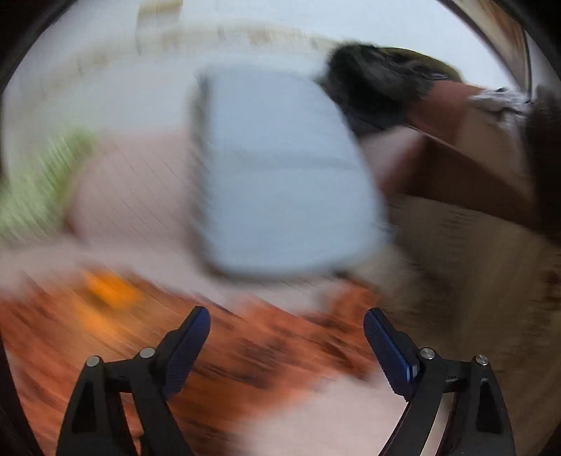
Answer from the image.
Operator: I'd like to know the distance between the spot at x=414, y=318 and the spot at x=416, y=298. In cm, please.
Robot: 4.0 cm.
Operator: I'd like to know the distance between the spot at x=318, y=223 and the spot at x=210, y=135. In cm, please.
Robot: 25.0 cm.
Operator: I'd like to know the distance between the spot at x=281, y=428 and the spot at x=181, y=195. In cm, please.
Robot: 44.5 cm.
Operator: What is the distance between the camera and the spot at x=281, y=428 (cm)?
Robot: 18.7 cm.
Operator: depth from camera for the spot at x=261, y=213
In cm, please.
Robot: 33.6 cm.
